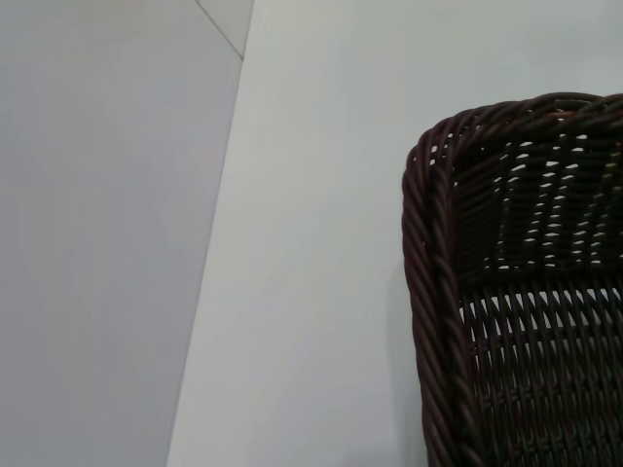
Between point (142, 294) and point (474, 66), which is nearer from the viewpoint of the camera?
point (142, 294)

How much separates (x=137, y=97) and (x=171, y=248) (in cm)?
11.3

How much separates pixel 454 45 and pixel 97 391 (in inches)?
16.78

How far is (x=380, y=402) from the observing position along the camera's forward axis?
0.405 m

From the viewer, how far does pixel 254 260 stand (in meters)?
0.488

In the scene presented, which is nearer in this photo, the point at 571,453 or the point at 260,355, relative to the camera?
the point at 571,453

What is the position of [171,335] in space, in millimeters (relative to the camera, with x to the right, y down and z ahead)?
(-98, 73, 440)

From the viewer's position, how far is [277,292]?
467 millimetres

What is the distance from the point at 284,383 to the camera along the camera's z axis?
1.404ft

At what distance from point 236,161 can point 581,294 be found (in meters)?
0.311

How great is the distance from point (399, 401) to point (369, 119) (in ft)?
0.834

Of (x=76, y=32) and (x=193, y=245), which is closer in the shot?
(x=76, y=32)

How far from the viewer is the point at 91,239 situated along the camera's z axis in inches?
14.54

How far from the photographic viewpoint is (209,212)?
516 millimetres

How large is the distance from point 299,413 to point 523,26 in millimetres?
399

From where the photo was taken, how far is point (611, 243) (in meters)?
0.375

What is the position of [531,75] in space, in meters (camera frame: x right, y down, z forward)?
(0.195, -0.138, 0.514)

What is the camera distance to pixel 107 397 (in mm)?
369

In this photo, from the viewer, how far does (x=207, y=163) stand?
1.712 ft

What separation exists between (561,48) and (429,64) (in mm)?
112

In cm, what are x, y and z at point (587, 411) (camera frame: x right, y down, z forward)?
(16.5, 10.2, 35.0)
